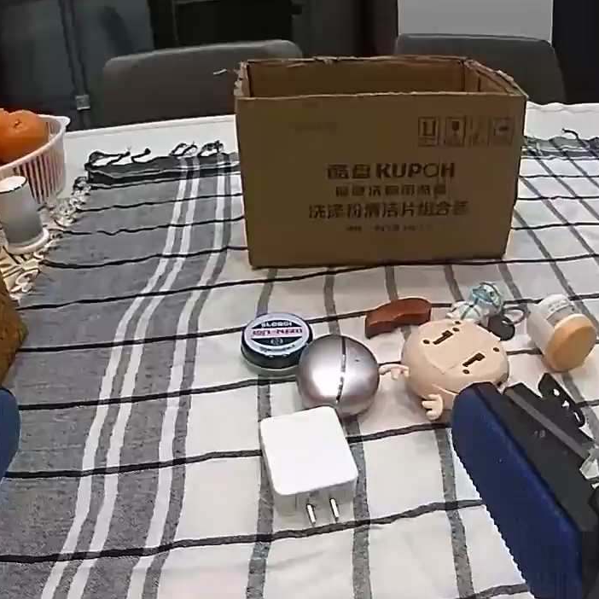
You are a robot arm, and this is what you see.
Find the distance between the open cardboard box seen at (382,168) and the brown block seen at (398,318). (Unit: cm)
It comes to 11.4 cm.
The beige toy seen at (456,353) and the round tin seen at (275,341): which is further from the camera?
My answer is the round tin.
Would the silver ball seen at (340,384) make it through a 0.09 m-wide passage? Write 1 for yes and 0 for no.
1
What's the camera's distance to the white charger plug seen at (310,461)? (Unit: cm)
25.4 cm or so.
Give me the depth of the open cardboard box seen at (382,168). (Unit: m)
0.389 m.
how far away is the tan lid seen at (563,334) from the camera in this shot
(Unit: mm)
I'd say 290 mm.
